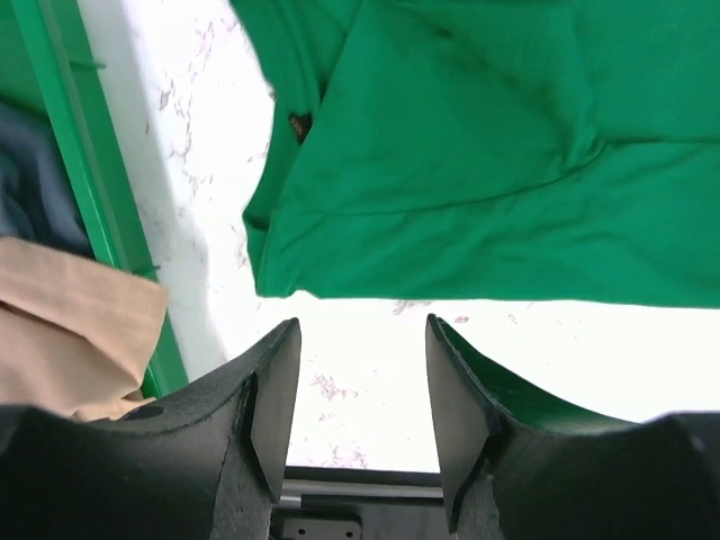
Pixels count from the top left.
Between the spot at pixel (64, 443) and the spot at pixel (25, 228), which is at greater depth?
That's the spot at pixel (25, 228).
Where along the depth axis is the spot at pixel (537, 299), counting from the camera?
I'd say 0.306m.
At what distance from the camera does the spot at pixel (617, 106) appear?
Roughly 0.265m from the viewpoint.
